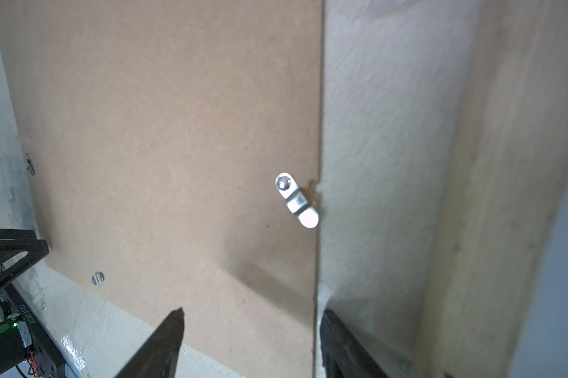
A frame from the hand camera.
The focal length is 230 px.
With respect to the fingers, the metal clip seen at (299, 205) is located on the right.
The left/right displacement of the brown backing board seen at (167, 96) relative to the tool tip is 1.6 inches to the left.
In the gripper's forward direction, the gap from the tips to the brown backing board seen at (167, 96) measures 2.5 inches.
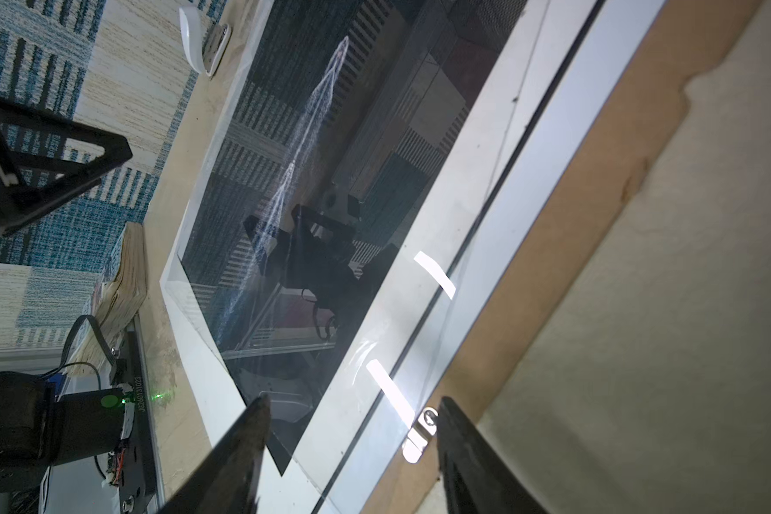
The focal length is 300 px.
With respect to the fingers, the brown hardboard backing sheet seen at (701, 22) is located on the right.
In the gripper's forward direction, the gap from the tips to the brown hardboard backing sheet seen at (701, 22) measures 1.7 inches.
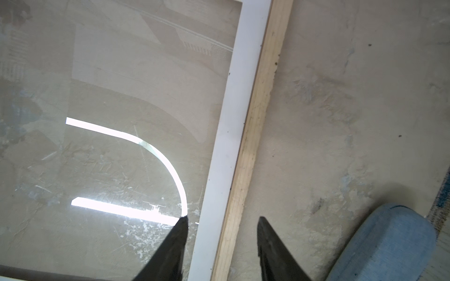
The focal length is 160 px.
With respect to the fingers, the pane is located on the left.
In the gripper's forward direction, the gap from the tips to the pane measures 4.1 inches.
